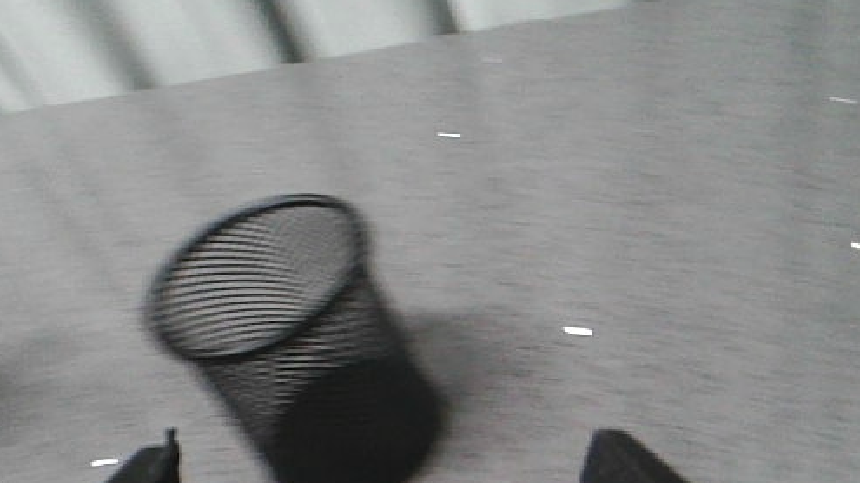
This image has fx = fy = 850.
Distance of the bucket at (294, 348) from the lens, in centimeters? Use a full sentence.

The bucket at (294, 348) is at a depth of 28.2 centimeters.

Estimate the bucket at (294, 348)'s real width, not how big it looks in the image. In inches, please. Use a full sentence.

The physical width of the bucket at (294, 348) comes out to 2.8 inches.

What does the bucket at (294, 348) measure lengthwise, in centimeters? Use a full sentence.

In the real world, the longest dimension of the bucket at (294, 348) is about 12.8 centimeters.

